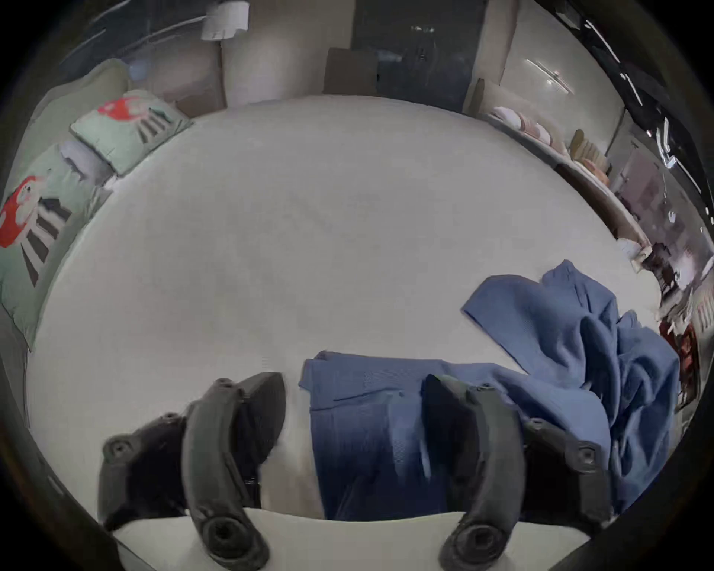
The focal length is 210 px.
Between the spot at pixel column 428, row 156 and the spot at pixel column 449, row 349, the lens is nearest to the spot at pixel column 449, row 349.
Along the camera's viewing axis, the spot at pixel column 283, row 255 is 14.5 cm out.
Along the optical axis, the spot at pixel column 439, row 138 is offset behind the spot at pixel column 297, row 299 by 23.4 cm.
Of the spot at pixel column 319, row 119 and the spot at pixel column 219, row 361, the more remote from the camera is the spot at pixel column 319, row 119.
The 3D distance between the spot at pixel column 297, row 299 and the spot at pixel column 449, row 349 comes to 9.6 cm.
